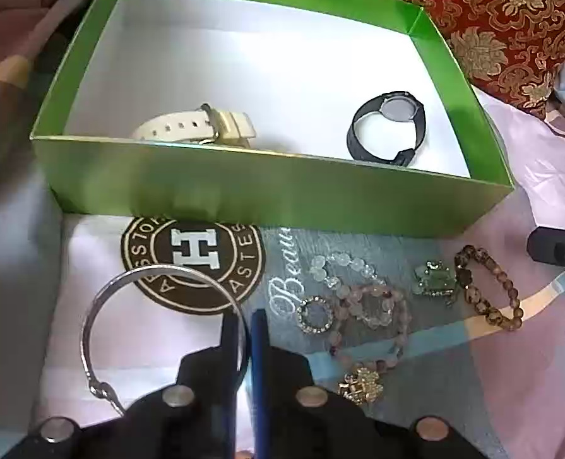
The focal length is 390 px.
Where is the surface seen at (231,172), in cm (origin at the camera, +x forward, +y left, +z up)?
(18.3, 2.4, 2.8)

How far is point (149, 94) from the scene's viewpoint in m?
0.262

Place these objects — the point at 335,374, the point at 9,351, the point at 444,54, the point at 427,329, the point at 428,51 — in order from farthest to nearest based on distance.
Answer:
the point at 428,51
the point at 444,54
the point at 427,329
the point at 335,374
the point at 9,351

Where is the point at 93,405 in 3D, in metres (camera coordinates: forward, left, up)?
(0.158, 0.090, -0.087)

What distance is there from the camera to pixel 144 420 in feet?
0.221

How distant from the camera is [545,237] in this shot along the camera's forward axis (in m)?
0.188

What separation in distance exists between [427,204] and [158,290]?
0.531ft

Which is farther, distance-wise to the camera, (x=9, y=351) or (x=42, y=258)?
(x=42, y=258)

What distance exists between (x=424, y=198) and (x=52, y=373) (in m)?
0.224

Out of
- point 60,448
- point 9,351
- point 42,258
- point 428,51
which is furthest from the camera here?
point 428,51

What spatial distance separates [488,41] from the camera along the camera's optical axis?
309 millimetres

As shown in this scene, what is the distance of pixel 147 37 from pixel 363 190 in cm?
23.2

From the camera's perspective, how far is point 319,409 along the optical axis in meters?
0.076

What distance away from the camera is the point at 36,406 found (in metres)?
0.148

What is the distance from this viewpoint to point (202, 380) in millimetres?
87

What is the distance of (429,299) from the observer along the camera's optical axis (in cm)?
24.1

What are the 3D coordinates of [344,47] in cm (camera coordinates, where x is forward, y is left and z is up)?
(33.1, -6.1, 16.9)

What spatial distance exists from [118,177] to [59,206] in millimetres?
50

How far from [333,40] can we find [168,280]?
0.864ft

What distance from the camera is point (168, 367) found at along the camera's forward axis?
7.00 inches

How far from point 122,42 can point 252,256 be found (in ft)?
0.699

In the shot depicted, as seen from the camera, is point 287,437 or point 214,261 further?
point 214,261

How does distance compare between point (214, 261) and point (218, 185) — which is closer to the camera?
point (218, 185)
